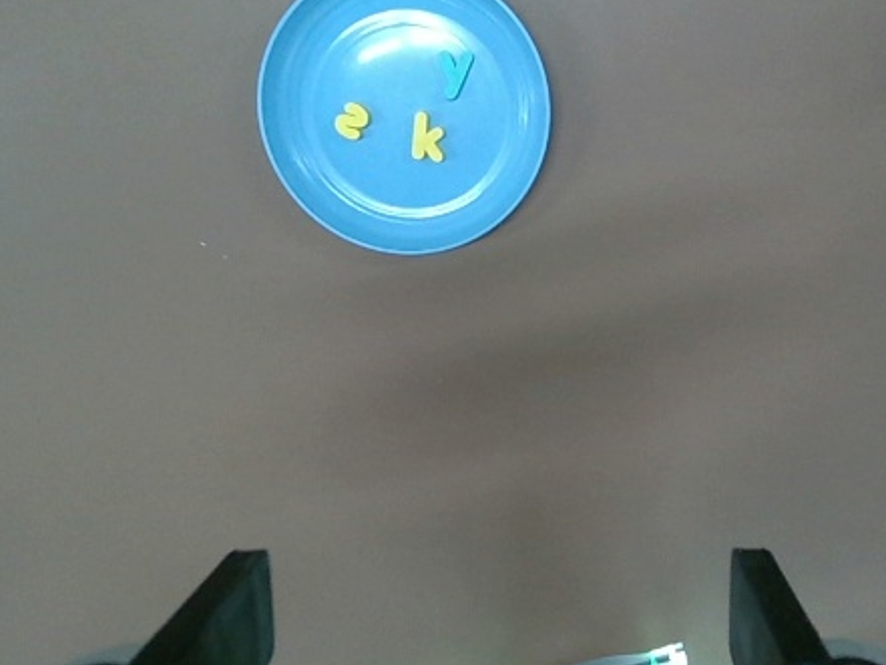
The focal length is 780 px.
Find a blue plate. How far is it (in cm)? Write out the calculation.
Pixel: (400, 91)
Edge pixels: (260, 107), (549, 107)
Size in pixels = 549 − 260 = 289 px
Physical size ≈ 19.7 cm
Distance = focal length × physical size ÷ size in pixels = 780 × 19.7 ÷ 289 = 53.2 cm
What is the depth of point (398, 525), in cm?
63.7
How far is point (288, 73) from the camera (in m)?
0.529
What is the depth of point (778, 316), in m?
0.598
